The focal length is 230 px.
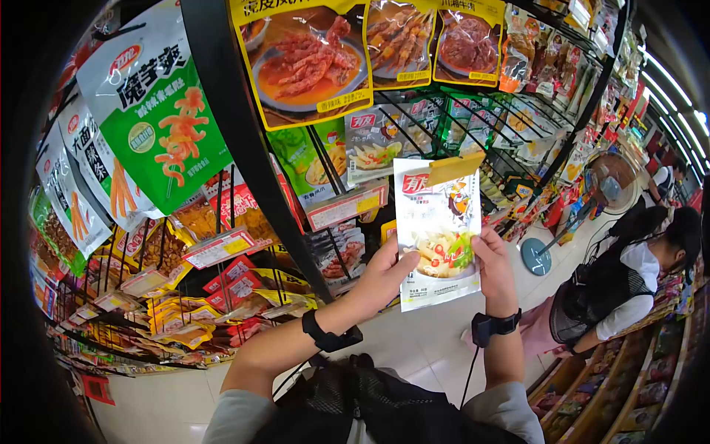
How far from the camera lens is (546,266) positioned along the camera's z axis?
1.846 metres

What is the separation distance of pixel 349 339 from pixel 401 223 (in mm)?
209

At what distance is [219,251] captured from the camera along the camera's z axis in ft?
0.721

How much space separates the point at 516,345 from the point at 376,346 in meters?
1.203

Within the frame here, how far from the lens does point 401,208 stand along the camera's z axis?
32.0 cm

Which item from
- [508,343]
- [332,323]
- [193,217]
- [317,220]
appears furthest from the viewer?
[193,217]

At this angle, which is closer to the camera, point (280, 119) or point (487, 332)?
point (280, 119)

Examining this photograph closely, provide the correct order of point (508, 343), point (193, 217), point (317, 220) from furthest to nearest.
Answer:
point (193, 217), point (508, 343), point (317, 220)

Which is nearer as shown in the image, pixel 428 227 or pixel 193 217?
pixel 428 227

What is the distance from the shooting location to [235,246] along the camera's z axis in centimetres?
22.7

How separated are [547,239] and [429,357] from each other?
1752mm

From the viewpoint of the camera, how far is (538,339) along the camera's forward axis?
3.076 ft

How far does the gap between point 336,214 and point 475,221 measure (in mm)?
237

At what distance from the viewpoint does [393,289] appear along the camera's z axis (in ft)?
0.987

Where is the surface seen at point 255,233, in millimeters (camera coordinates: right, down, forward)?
(-263, 22, 462)

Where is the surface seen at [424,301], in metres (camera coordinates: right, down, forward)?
(0.080, 0.121, 0.336)

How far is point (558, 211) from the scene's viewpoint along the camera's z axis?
1.867m

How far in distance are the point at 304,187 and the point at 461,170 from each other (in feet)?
1.231

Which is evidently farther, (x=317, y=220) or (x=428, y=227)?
(x=428, y=227)

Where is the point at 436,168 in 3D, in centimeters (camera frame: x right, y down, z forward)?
(8.0, -7.0, 27.8)

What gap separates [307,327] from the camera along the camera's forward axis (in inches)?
11.53

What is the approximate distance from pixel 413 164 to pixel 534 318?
1.249 meters

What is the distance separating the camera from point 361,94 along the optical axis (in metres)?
0.292
